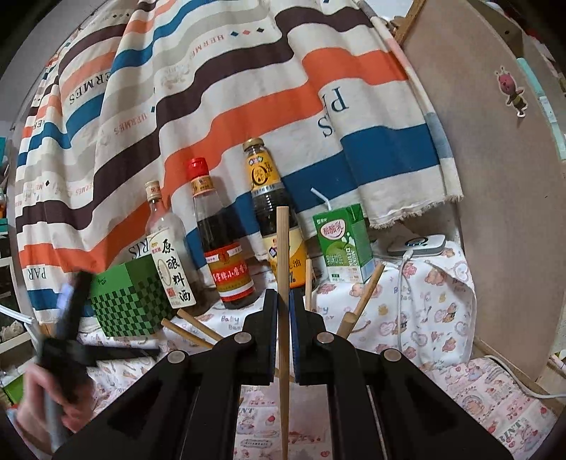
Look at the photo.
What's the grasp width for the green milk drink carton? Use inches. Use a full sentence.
The physical width of the green milk drink carton comes out to 2.8 inches.
